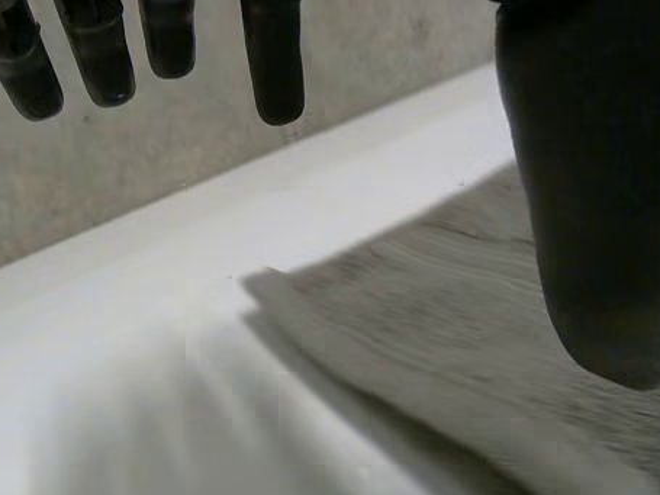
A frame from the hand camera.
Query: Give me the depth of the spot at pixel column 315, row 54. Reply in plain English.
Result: Depth: 668 mm.
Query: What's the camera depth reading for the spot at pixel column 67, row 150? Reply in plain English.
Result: Roughly 555 mm from the viewpoint.
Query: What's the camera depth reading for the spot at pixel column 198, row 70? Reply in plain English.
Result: Maybe 604 mm.
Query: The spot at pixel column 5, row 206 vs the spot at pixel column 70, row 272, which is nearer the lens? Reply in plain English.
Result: Looks like the spot at pixel column 70, row 272.
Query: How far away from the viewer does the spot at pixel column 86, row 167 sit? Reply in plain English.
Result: Its depth is about 567 mm.
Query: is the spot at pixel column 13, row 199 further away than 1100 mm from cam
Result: Nope.
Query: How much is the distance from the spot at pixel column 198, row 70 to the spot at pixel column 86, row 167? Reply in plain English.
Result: Best guess: 157 mm.
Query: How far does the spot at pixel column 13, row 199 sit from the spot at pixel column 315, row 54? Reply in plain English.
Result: The distance is about 368 mm.
